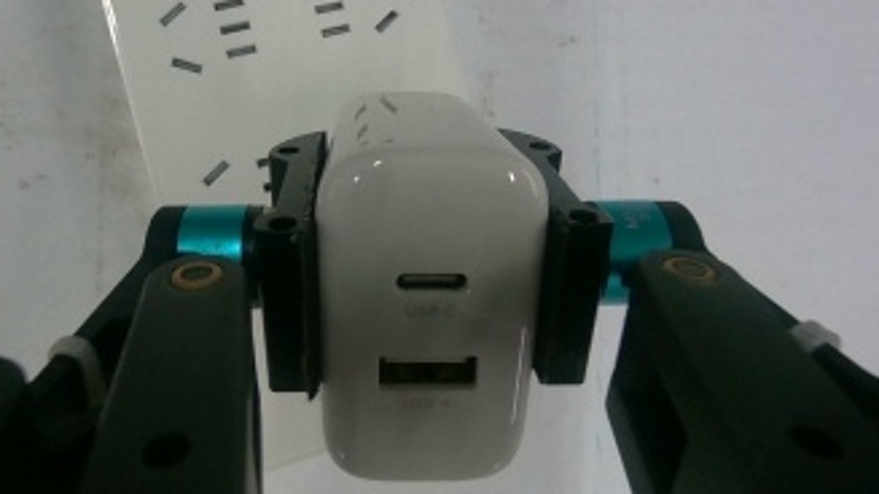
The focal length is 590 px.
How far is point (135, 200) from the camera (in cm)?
17.2
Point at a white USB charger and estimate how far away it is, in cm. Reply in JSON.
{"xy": [426, 296], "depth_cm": 8.3}
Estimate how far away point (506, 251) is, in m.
0.082
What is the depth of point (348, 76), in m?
0.154
